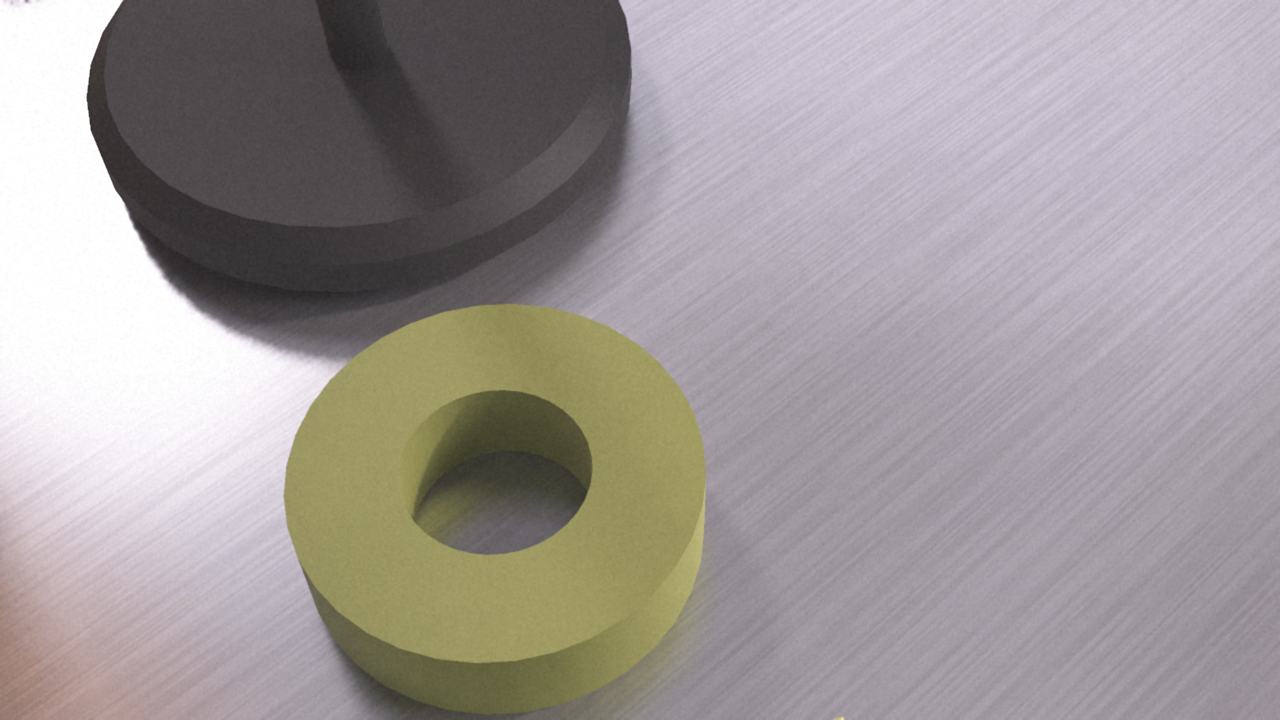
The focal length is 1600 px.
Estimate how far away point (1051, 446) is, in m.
0.287
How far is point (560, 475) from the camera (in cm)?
28.4
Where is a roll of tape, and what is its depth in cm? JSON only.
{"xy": [530, 598], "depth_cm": 24.9}
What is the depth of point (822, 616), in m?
0.267
